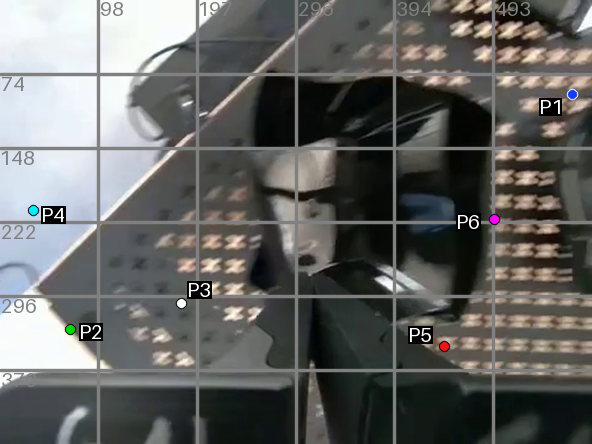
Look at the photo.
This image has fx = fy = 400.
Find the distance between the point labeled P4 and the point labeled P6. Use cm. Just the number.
130.8
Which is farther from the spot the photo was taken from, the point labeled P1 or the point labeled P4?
point labeled P4
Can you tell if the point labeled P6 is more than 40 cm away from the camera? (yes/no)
No.
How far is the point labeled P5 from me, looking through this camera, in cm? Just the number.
19.2
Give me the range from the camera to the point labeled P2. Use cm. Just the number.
18.6
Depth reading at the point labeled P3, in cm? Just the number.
18.7
